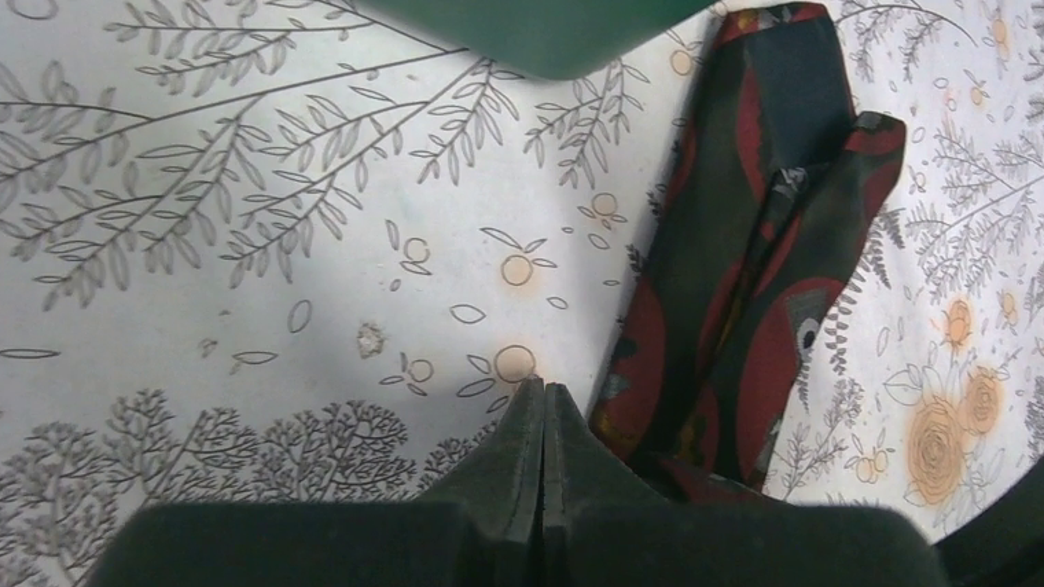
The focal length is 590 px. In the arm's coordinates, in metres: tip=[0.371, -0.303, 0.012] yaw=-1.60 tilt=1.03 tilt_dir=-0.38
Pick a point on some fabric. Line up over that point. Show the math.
Fabric: pixel (790, 165)
Spot straight below the gripper: (536, 393)
Error right in the image ~ 0.092 m
Error up in the image ~ 0.074 m
Image right, in the arm's axes = (cos(yaw), sin(yaw)) = (cos(-1.60), sin(-1.60)) = (-0.029, -1.000)
Image up, in the arm's axes = (-sin(yaw), cos(yaw)) = (1.000, -0.029)
Move = error right * image right + error up * image up = 0.092 * (-0.029, -1.000) + 0.074 * (1.000, -0.029) = (0.071, -0.094) m
Goal = tip + move = (0.371, -0.303) + (0.071, -0.094) = (0.442, -0.397) m
Distance to move = sqrt(0.071**2 + (-0.094)**2) = 0.118 m
Lined up to begin with (within 0.02 m)? 0.118 >= 0.02, so no
